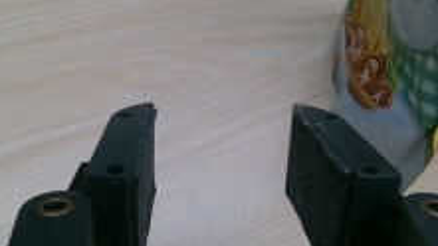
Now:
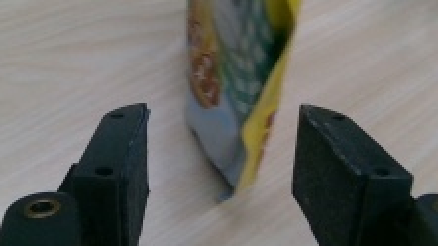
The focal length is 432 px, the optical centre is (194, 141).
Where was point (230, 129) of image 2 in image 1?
[407, 132]
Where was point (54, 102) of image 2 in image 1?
[207, 90]
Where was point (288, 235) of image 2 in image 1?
out of view
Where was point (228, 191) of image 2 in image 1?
hidden
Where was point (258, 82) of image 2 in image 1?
out of view
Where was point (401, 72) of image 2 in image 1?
out of view
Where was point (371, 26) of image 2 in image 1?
out of view
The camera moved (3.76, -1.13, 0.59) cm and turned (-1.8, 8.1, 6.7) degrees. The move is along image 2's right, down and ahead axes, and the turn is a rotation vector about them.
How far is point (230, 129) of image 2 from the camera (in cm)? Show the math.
In image 1: (407, 132)
Lens distortion: small
Corrected for the turn = (407, 132) rotated by (1.8, -8.1, -6.7) degrees = (333, 99)
Shift in x = 333 − 230 = 103 px
Pixels from centre = 333 − 194 = 139 px
Depth = (focal length × move right − pixels from centre × move ahead) / shift = (432 × 3.76 − 139 × 0.59) / 103 = (1624.32 − 82.01) / 103 = 1542.31 / 103 = 15.0 cm
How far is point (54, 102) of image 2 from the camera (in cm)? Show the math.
In image 1: (207, 90)
Lens distortion: small
Corrected for the turn = (207, 90) rotated by (1.8, -8.1, -6.7) degrees = (139, 78)
Shift in x = 139 − 54 = 85 px
Pixels from centre = 139 − 194 = -55 px
Depth = (focal length × move right − pixels from centre × move ahead) / shift = (432 × 3.76 − (-55) × 0.59) / 85 = (1624.32 − (-32.45)) / 85 = 1656.77 / 85 = 19.5 cm
